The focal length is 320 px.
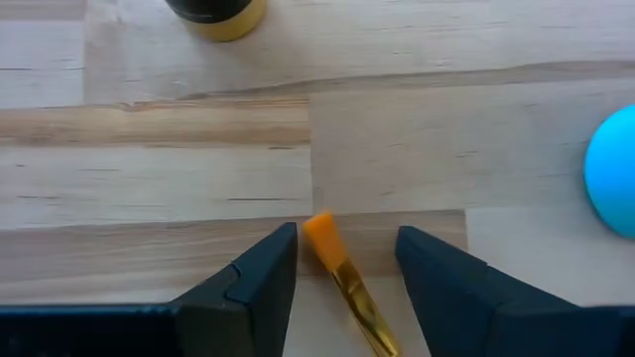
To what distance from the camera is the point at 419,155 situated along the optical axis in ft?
0.361

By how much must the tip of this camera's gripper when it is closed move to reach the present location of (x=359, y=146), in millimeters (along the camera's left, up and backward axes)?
(-3, 31, -1)

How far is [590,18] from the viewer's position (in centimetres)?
11.3

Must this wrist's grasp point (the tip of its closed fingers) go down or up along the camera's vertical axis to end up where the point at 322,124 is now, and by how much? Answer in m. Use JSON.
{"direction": "up", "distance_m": 0.039}

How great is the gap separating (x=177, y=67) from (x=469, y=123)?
0.343 ft

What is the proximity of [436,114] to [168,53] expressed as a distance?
97 mm

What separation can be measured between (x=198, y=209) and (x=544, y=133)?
0.400 ft

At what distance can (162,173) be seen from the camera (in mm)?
111

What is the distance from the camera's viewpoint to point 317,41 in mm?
113

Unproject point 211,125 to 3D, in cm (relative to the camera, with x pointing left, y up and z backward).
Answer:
(3.8, 2.0, -11.2)

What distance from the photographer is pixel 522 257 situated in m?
0.107

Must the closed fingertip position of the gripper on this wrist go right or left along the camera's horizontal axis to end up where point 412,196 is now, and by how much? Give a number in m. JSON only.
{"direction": "right", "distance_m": 0.021}

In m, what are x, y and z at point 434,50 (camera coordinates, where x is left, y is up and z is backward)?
(-0.040, 0.046, -0.113)

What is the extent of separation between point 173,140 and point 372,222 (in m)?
0.075

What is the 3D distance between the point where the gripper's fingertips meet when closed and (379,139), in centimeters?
3.5

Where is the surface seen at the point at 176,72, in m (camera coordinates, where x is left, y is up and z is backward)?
(0.051, 0.039, -0.113)

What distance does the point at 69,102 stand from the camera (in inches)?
4.46

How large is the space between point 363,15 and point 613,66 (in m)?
0.089

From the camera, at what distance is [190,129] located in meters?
0.112

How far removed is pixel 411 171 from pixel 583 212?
0.060 meters

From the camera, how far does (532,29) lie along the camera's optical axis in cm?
11.3

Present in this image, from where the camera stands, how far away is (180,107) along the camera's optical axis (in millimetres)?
112
